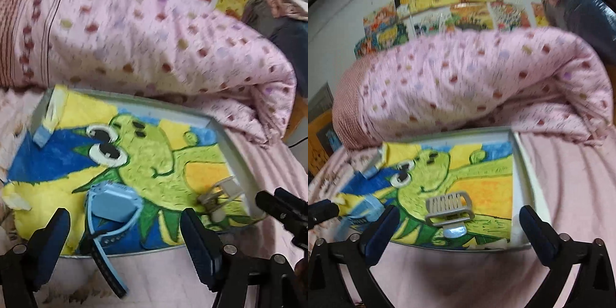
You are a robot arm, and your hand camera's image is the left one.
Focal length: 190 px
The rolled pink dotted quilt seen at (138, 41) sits 25.2 cm from the camera.
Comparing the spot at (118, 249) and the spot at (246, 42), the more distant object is the spot at (246, 42).
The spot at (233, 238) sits 23.4 cm from the camera.
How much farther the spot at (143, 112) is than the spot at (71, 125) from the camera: 8.0 cm.
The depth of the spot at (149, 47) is 26.2 cm.
